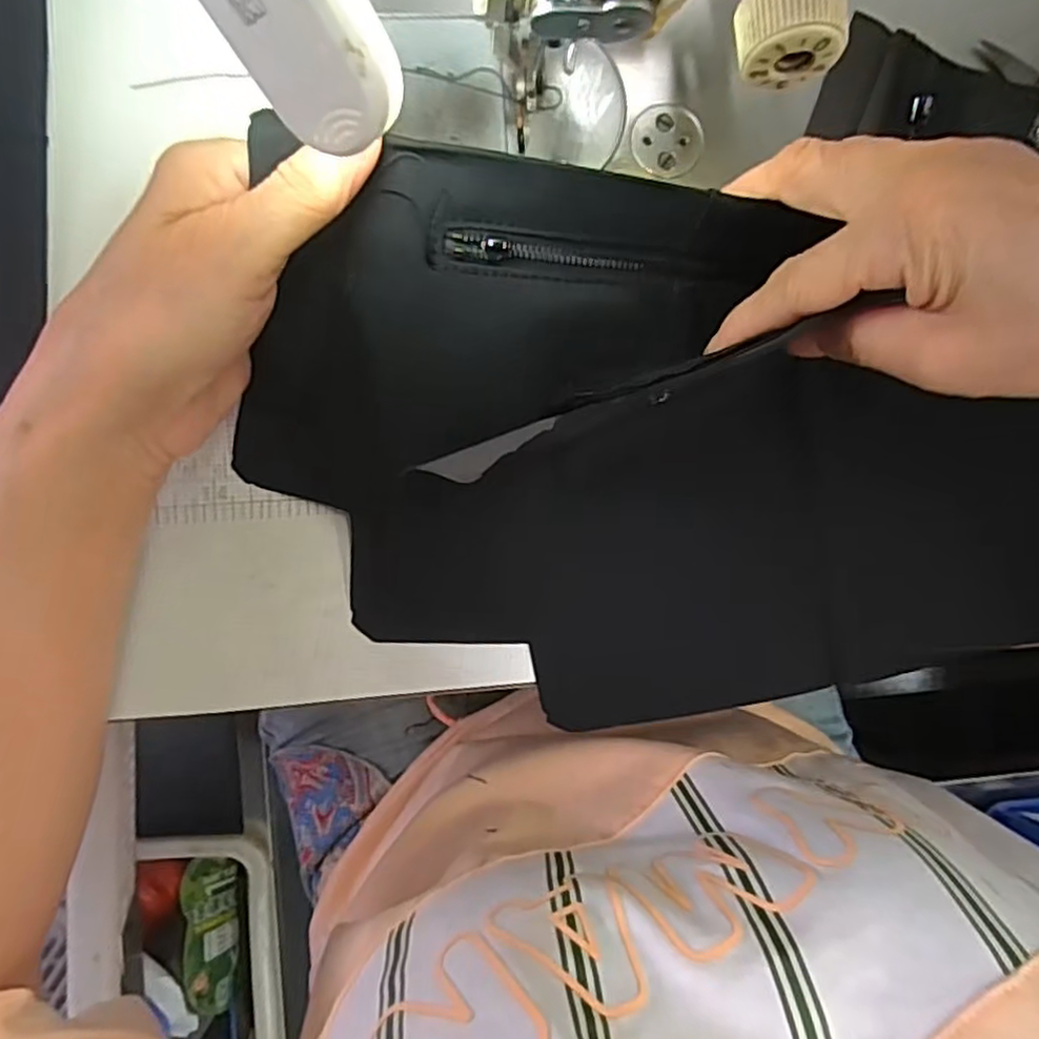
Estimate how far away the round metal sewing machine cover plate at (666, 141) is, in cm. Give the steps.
Edge pixels: (666, 103), (666, 180)
True size ≈ 2.8 cm
Size in pixels = 180 - 103 = 77 px
Focal length ≈ 700 px
Distance = focal length × true size / size in pixels = 700 × 2.8 / 77 = 25.5 cm
